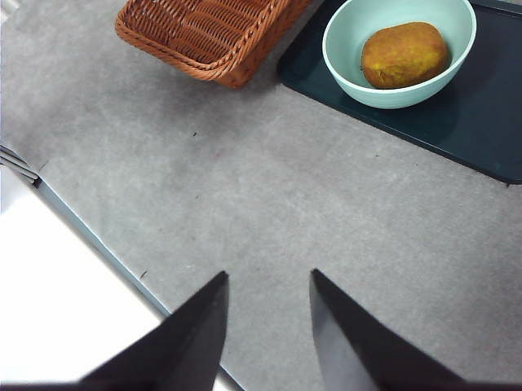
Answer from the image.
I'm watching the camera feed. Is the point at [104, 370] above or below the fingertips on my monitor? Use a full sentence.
In the image, the point at [104, 370] is below the fingertips.
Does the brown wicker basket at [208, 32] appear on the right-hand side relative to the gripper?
Nope
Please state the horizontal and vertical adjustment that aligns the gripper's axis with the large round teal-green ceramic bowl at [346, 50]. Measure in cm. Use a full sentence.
Aligning the claw with the large round teal-green ceramic bowl at [346, 50] in the tool frame takes 7.5 centimetres right and 7.3 centimetres up.
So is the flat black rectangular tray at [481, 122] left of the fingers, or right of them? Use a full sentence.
In the photo, the flat black rectangular tray at [481, 122] is found to the right of the gripper.
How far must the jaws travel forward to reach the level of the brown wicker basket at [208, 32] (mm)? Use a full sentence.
The forward distance from the fingertips along the tool axis to the brown wicker basket at [208, 32] is 388 millimetres.
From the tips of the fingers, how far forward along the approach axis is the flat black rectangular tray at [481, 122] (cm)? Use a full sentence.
Projected onto the approach axis, the distance from the fingertips to the flat black rectangular tray at [481, 122] comes to 20.8 centimetres.
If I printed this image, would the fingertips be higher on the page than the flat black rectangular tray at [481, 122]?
Nope.
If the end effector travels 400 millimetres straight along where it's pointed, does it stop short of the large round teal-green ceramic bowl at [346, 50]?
Nope
